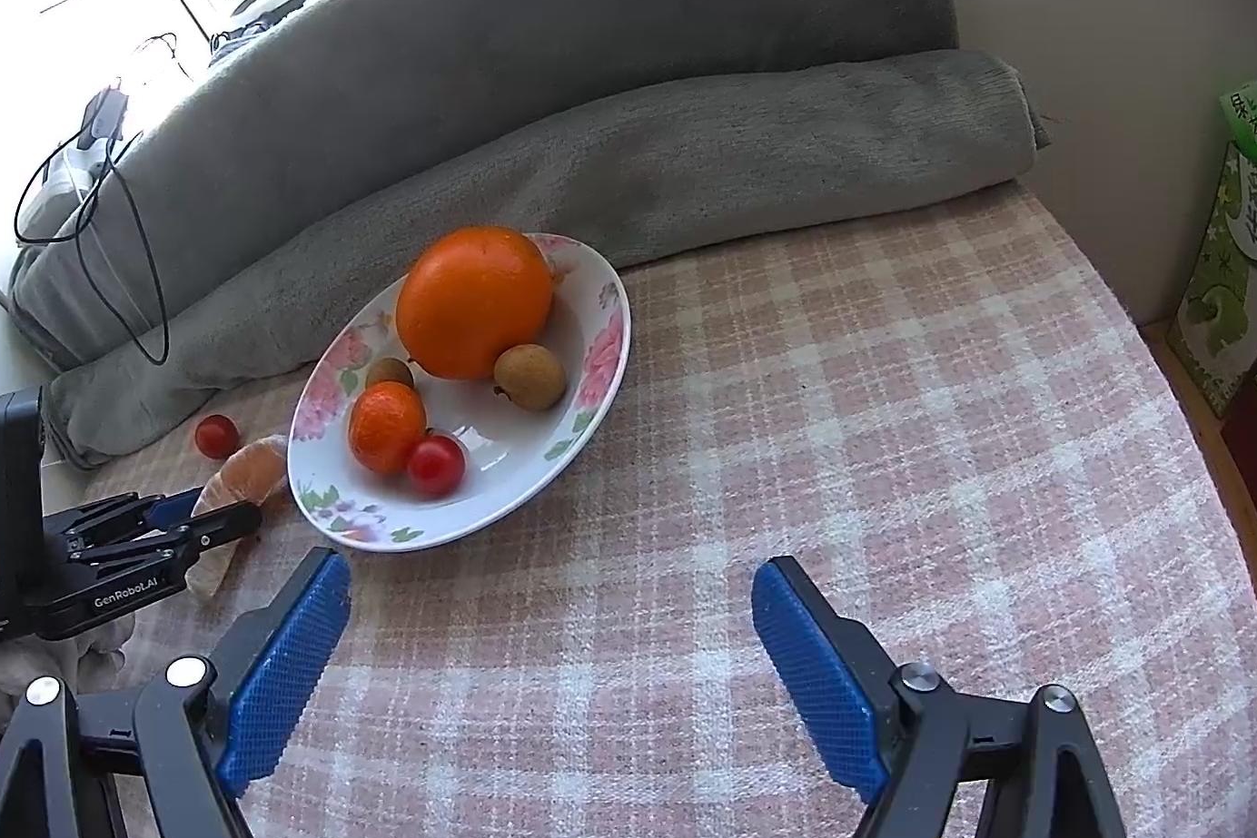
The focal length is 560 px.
### What's smaller in real life, the cherry tomato located at [439, 462] or the mandarin located at [474, 299]?
cherry tomato

### If the mandarin located at [474, 299] marks the destination, how far should the floral plate located at [599, 340] travel left/right, up/down and forward/back as the camera sees it? (in inches) Count right and up and forward as positive.
[-2.0, 0.7, 0.0]

### Answer down or up: on screen, which way is the cherry tomato located at [439, 462] from the mandarin located at [474, 299]?
down

